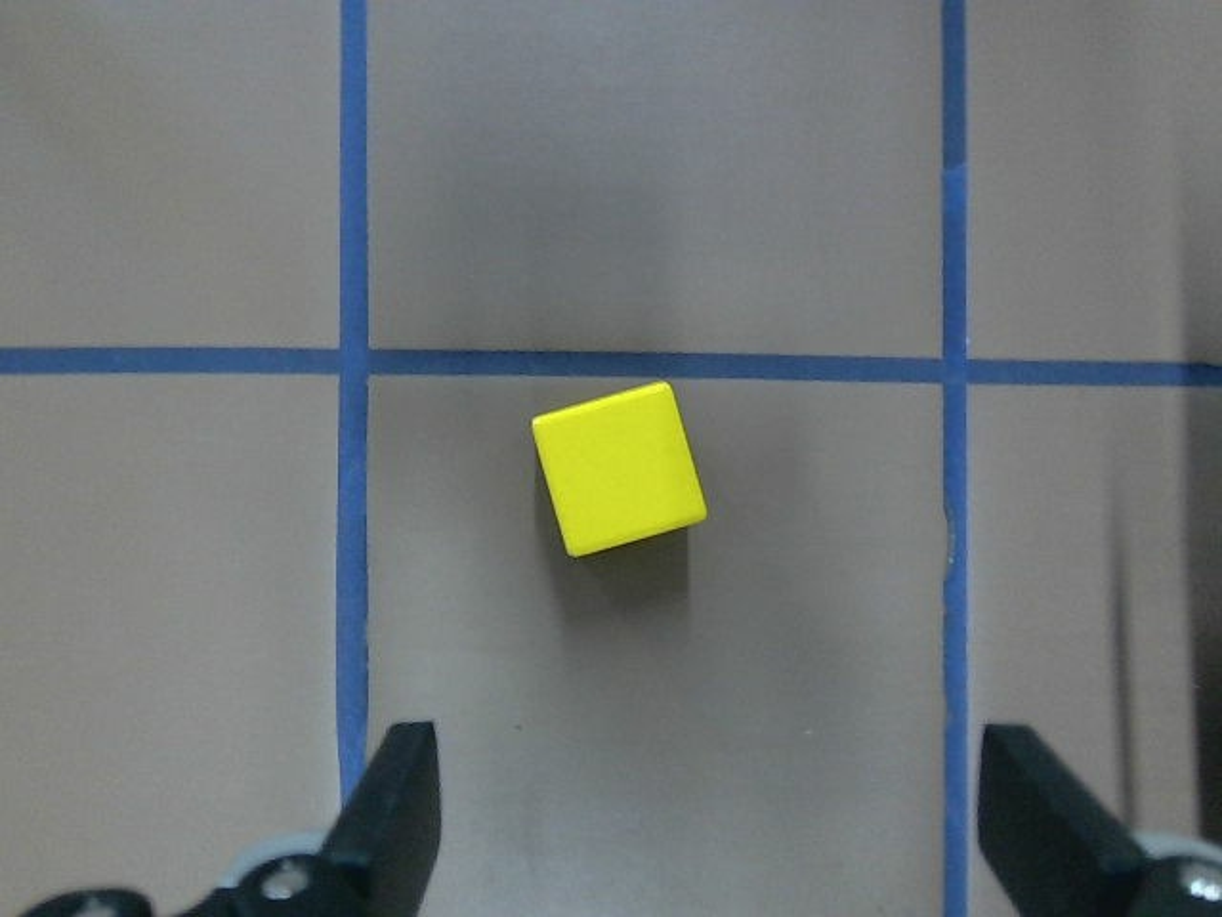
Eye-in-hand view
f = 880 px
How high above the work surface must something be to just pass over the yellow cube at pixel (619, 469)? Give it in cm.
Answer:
4.4 cm
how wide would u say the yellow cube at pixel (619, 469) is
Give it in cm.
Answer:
4.8 cm
